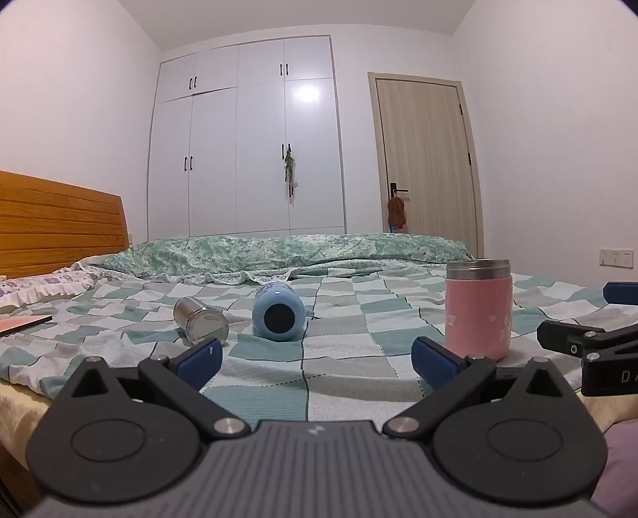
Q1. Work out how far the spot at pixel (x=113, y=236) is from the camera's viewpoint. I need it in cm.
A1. Approximately 172.7 centimetres.

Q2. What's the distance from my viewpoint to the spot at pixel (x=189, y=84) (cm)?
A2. Approximately 224.1 centimetres.

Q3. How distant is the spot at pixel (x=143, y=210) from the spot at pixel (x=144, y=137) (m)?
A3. Approximately 0.688 metres.

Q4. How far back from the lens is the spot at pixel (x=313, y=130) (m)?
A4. Approximately 2.284 metres.

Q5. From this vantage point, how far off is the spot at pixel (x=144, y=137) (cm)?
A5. Approximately 219.5 centimetres.

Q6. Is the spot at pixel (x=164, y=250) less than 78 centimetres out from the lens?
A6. No.

